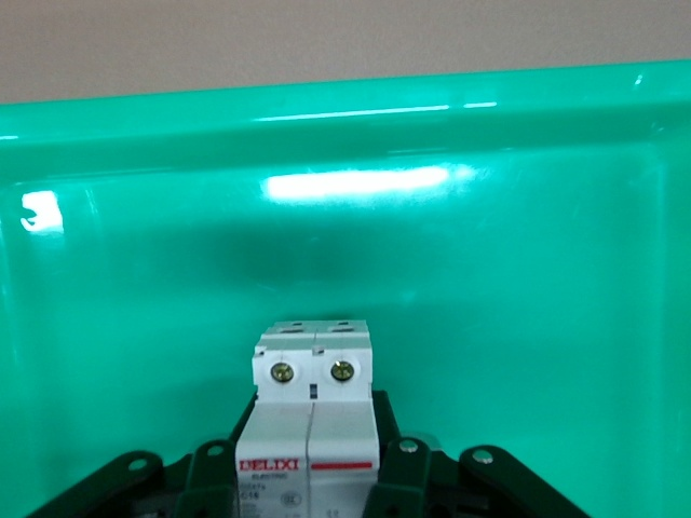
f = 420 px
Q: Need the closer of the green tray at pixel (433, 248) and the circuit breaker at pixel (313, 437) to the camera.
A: circuit breaker
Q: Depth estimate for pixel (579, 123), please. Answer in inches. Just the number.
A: 6.3
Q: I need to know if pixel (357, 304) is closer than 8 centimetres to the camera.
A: No.
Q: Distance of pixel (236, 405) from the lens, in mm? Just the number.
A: 188
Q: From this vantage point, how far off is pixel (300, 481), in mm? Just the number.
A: 105
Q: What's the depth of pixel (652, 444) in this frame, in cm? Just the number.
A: 19.3
